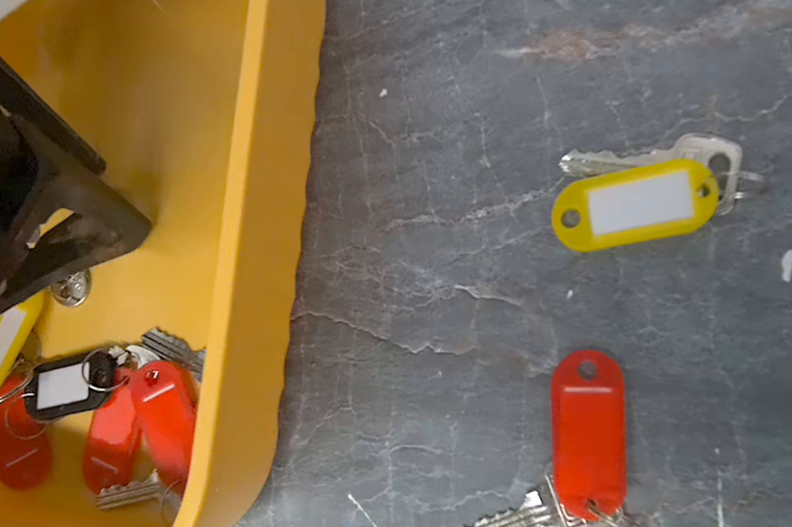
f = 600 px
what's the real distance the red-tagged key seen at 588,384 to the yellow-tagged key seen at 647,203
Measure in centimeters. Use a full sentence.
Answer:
The 3D distance between the red-tagged key seen at 588,384 and the yellow-tagged key seen at 647,203 comes to 5.7cm.
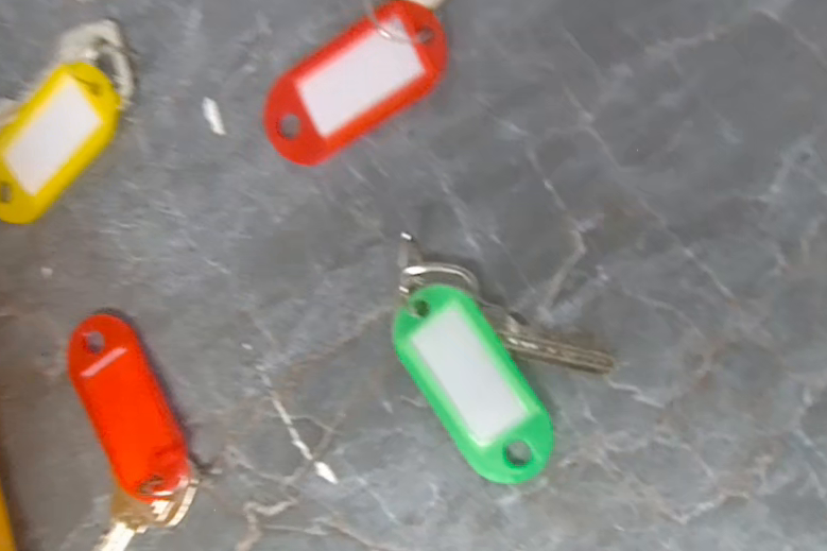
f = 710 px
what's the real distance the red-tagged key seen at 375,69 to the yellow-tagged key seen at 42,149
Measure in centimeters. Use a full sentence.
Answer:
The 3D distance between the red-tagged key seen at 375,69 and the yellow-tagged key seen at 42,149 comes to 9.3cm.
